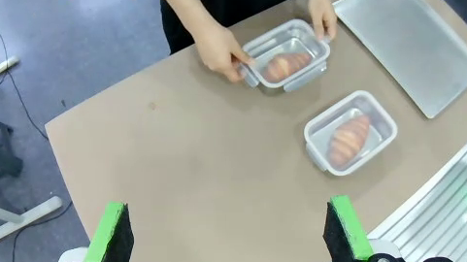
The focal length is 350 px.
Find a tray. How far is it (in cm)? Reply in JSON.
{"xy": [414, 43], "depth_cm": 87.6}
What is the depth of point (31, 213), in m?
1.503
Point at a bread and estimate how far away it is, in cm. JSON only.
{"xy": [350, 134], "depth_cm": 72.1}
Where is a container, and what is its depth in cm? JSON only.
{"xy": [320, 129], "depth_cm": 76.2}
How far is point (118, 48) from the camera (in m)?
1.964
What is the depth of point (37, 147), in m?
1.711
